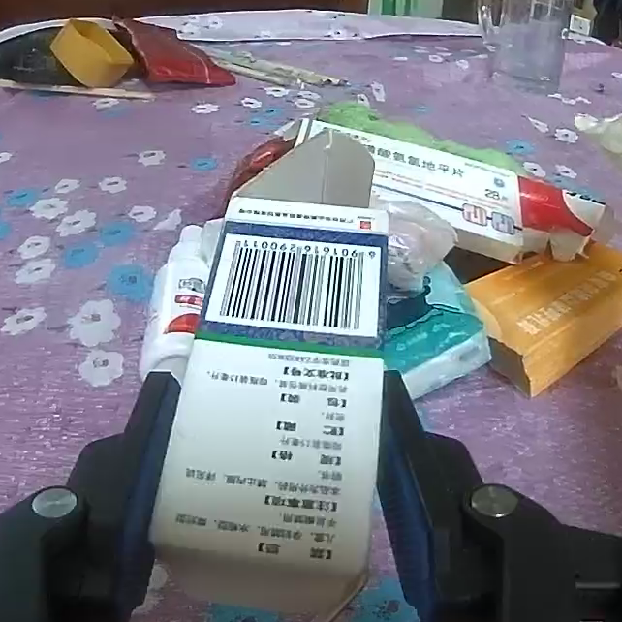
Ignore everything else; how wide is the barcode carton @ (276,432)?
Answer:
Roughly 3.4 centimeters
Tell me how far into the scene the orange box @ (545,310) sits, measured from the camera.
Answer:
Roughly 22.9 centimeters
Please determine how far apart the orange box @ (545,310) and the barcode carton @ (276,432) are.
Answer:
Roughly 17.5 centimeters
In this picture, how far from the camera is the barcode carton @ (276,432)?
Answer:
Roughly 9.4 centimeters
